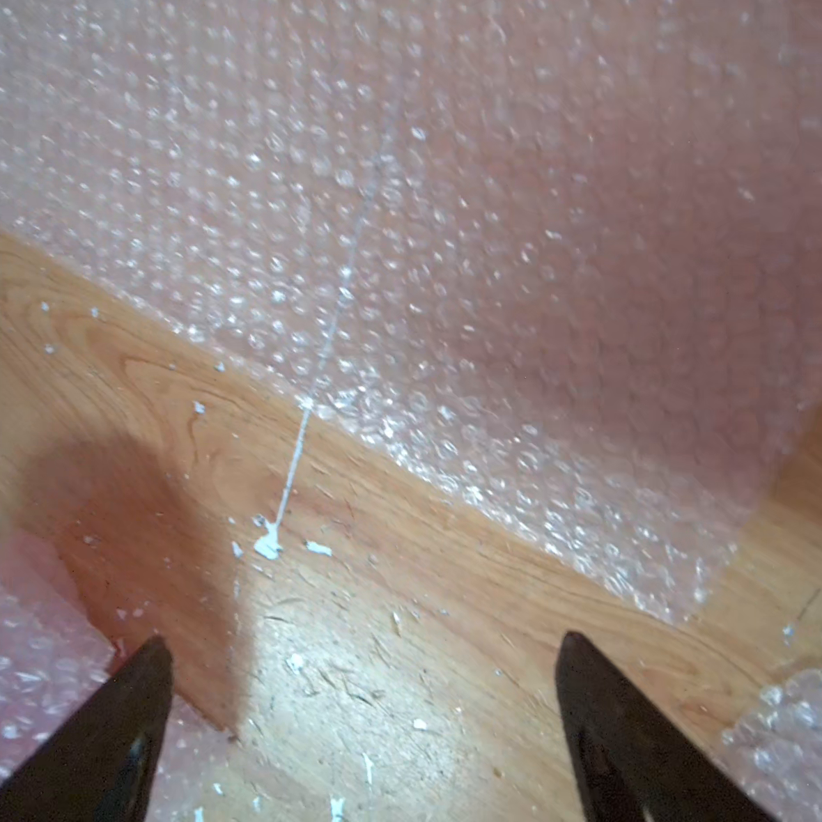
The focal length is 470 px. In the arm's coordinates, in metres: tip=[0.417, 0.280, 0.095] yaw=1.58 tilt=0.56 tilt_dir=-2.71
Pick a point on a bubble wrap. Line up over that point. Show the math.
Bubble wrap: at (550, 222)
Where the gripper would land: (424, 558)
Error right in the image: about 0.044 m
Error up in the image: about 0.109 m
Image right, in the arm's axes = (cos(yaw), sin(yaw)) = (cos(1.58), sin(1.58)) = (-0.009, 1.000)
Image up, in the arm's axes = (-sin(yaw), cos(yaw)) = (-1.000, -0.009)
Move = error right * image right + error up * image up = 0.044 * (-0.009, 1.000) + 0.109 * (-1.000, -0.009) = (-0.109, 0.043) m
Target = tip + move = (0.417, 0.280) + (-0.109, 0.043) = (0.308, 0.323) m
Length of the move = sqrt((-0.109)^2 + 0.043^2) = 0.117 m
Lined up to begin with (within 0.02 m)? 0.117 >= 0.02, so no
